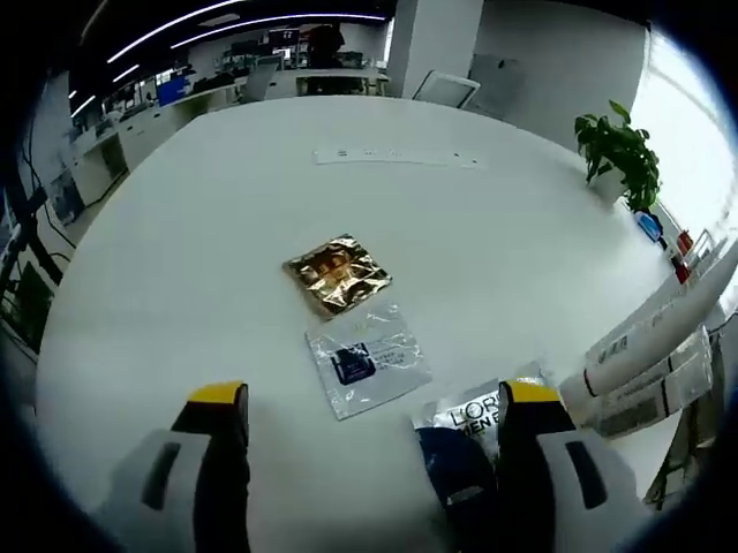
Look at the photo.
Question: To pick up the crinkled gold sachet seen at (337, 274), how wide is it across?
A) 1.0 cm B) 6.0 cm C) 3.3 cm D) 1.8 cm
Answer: B)

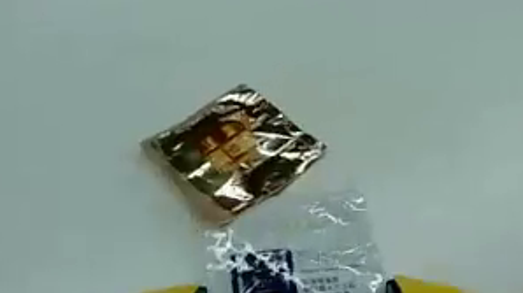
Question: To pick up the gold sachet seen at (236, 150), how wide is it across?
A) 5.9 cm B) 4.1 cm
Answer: A)

